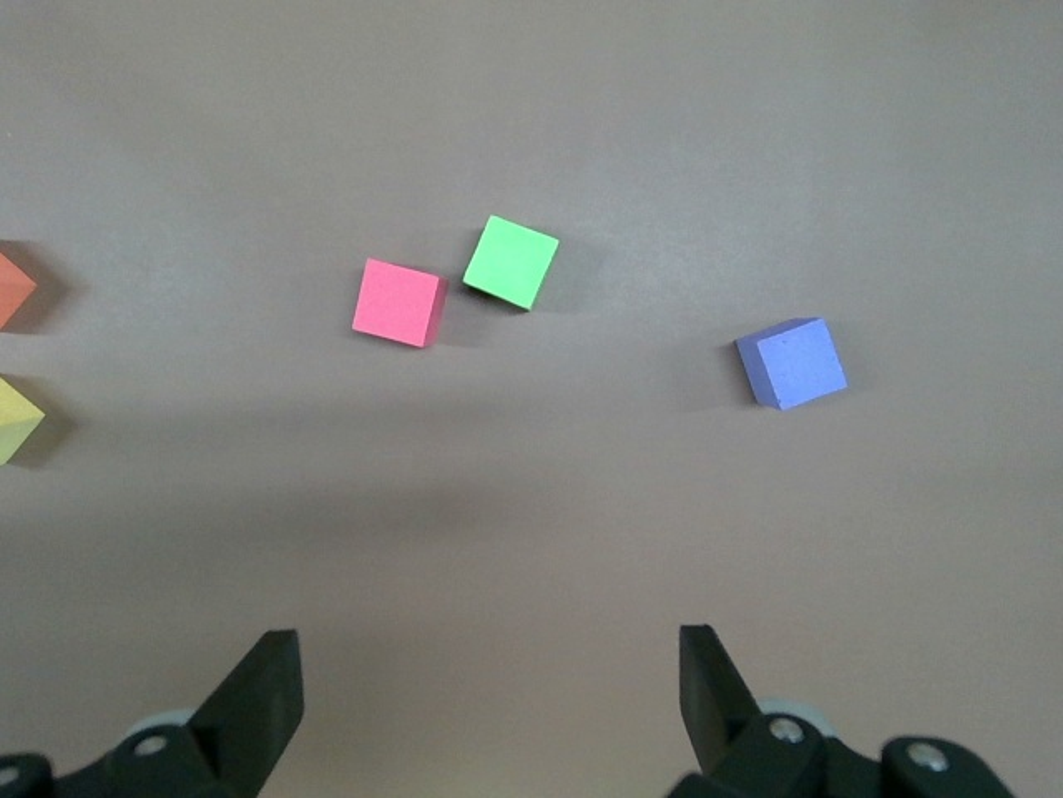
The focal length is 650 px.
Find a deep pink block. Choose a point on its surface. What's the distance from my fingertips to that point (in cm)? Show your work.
Where the fingertips would meet: at (493, 635), depth ≈ 16.4 cm
Deep pink block: at (401, 300), depth ≈ 52.0 cm
Forward = object depth - fingertip depth = 52.0 - 16.4 = 35.6 cm
Right of the fingertips ≈ -9.8 cm
Down from the fingertips ≈ -14.2 cm
Straight-line distance = √(forward² + right² + down²) = √(35.6² + (-9.8)² + (-14.2)²) = 39.6 cm
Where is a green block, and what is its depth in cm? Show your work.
Location: (510, 258)
Opposite edges: (496, 295), (525, 228)
Apparent size = √((525 - 496)² + (295 - 228)²) = 73 px
Real size ≈ 5.8 cm
Distance from the camera = focal length × real size / apparent size = 650 × 5.8 / 73 = 51.6 cm
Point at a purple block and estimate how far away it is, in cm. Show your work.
Location: (791, 361)
Opposite edges: (750, 378), (834, 348)
Apparent size = √((834 - 750)² + (378 - 348)²) = 89 px
Real size ≈ 7.2 cm
Distance from the camera = focal length × real size / apparent size = 650 × 7.2 / 89 = 52.6 cm
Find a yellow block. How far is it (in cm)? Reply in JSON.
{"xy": [20, 416], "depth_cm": 56.5}
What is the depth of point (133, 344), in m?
0.59
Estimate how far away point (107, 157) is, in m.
0.56
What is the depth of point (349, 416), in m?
0.59
